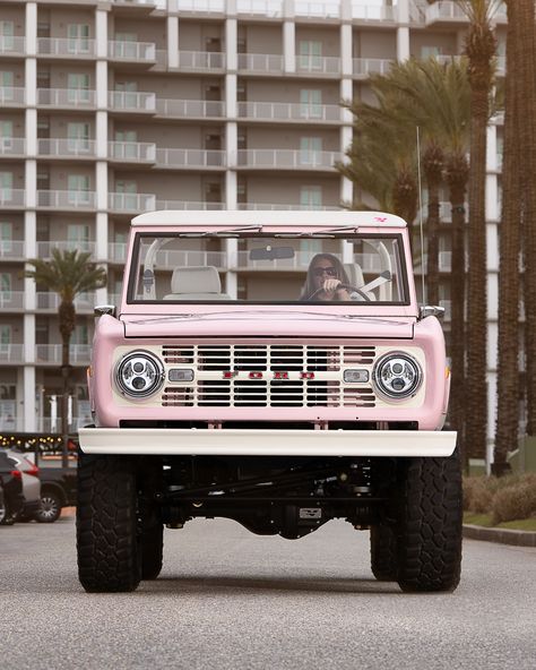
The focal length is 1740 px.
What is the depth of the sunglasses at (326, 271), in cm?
1303.9
